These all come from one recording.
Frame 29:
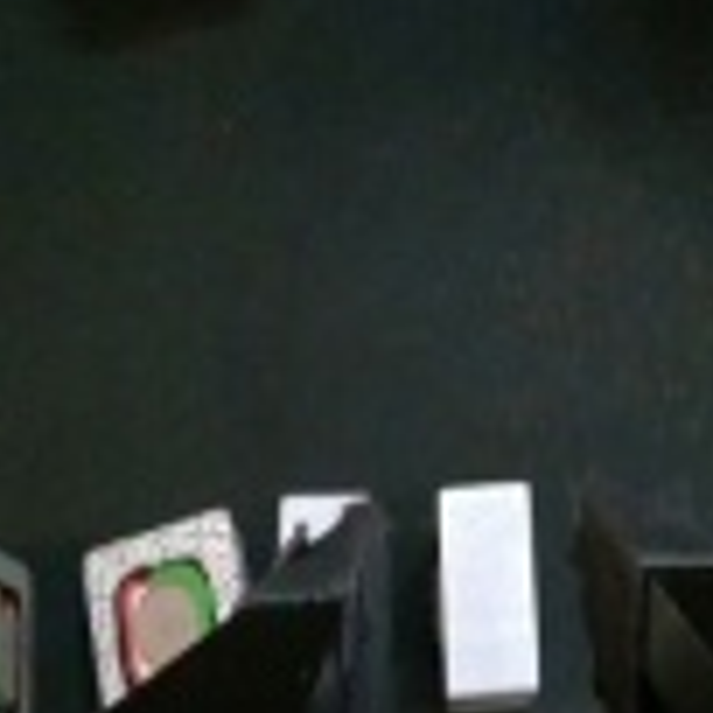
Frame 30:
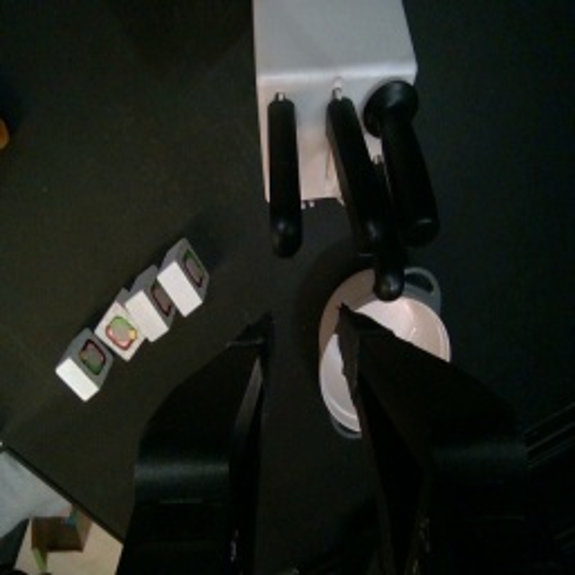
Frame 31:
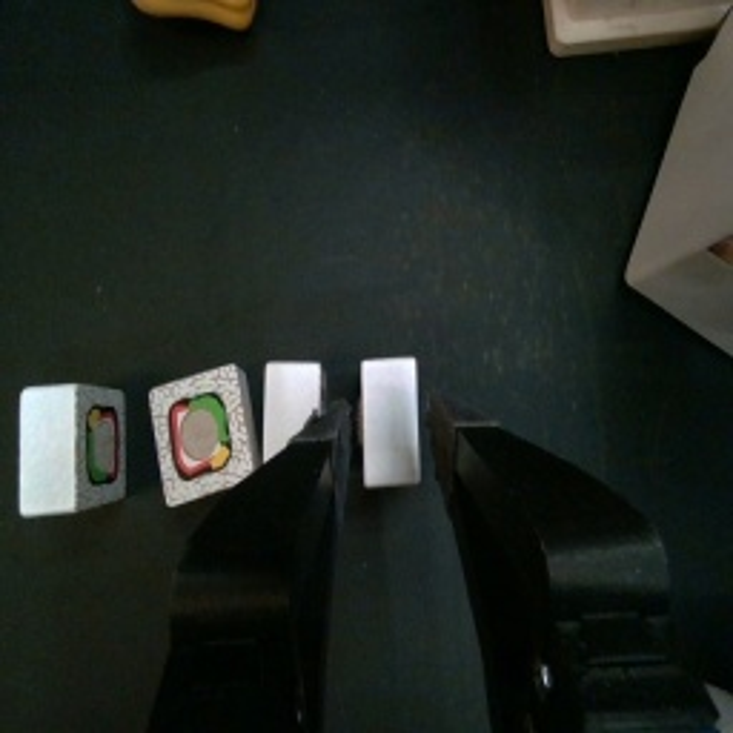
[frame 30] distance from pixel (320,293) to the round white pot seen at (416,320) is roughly 9.7 cm
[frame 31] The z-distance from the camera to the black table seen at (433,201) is 21.9 cm.
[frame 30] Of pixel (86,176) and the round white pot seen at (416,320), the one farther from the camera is the round white pot seen at (416,320).
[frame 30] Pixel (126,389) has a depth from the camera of 38.3 cm.
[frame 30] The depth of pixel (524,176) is 31.3 cm.
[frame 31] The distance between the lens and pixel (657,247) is 19.0 cm.
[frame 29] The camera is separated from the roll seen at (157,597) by 27.0 cm.
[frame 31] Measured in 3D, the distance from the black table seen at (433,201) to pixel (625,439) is 12.5 cm.
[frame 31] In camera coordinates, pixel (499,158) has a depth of 22.2 cm.
